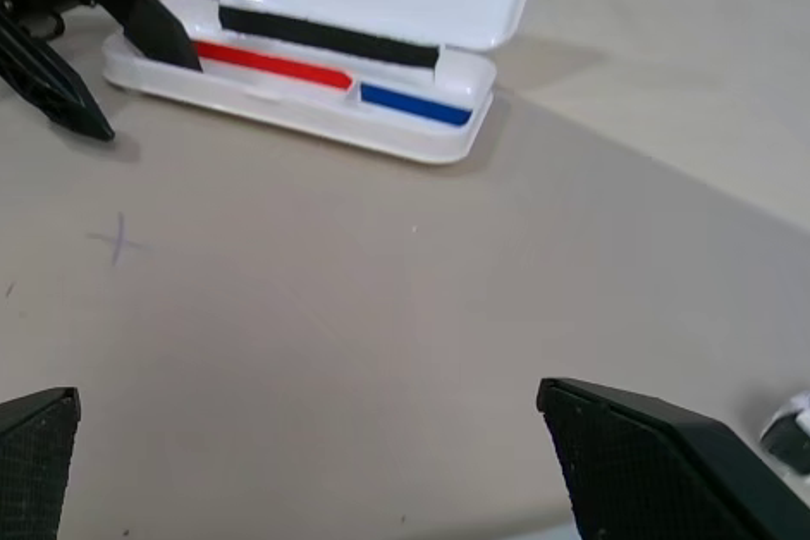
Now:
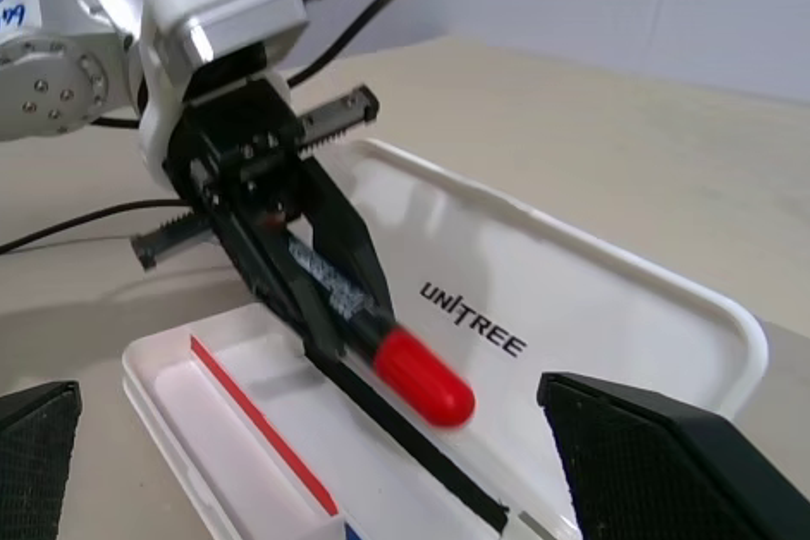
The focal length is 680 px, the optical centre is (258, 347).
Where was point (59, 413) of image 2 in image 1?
on the gripper
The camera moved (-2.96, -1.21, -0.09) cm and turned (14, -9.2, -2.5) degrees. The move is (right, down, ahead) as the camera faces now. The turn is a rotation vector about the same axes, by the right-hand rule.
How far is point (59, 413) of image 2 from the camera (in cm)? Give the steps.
Match in image 1: it moves with the camera, so can't triangulate
Estimated depth ~ 9.3 cm
